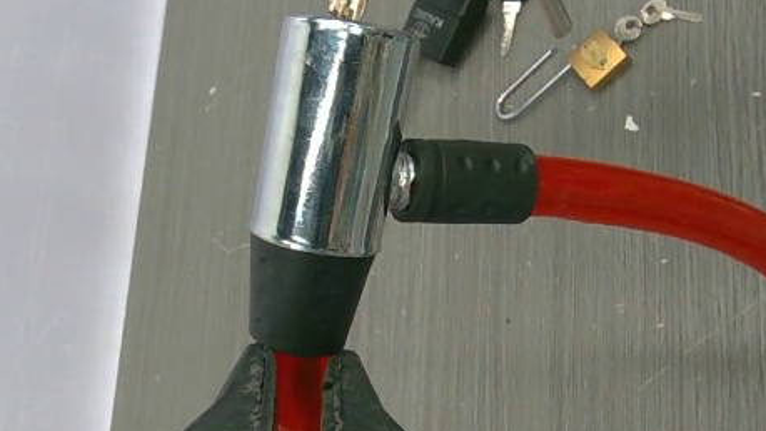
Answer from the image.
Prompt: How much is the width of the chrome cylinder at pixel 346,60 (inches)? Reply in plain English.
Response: That'd be about 0.9 inches.

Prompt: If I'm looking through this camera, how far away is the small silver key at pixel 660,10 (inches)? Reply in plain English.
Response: Roughly 16.0 inches from the viewpoint.

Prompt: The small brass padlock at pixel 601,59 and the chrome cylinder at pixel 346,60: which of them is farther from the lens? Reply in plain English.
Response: The small brass padlock.

